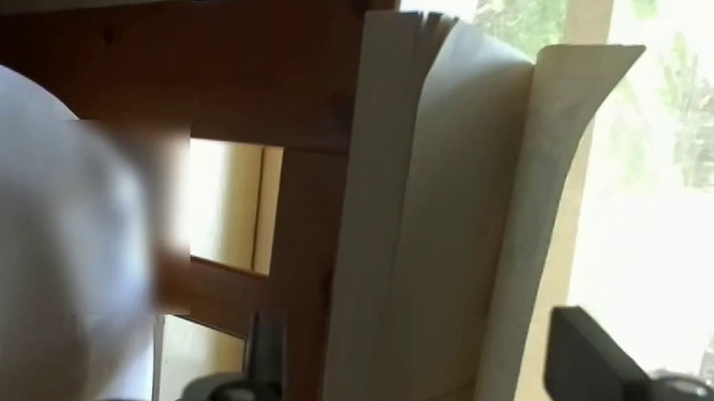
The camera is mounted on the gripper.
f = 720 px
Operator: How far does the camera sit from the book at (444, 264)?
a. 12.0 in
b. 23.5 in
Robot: a. 12.0 in
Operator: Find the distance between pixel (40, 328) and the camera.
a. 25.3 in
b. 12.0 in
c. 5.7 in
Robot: b. 12.0 in
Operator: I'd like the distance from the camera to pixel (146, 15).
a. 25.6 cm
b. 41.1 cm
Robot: b. 41.1 cm
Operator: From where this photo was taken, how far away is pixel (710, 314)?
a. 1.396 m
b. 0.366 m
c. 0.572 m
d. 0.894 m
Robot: c. 0.572 m
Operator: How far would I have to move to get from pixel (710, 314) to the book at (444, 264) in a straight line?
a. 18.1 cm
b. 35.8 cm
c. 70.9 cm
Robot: b. 35.8 cm
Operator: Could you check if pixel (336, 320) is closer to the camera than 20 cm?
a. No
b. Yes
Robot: a. No
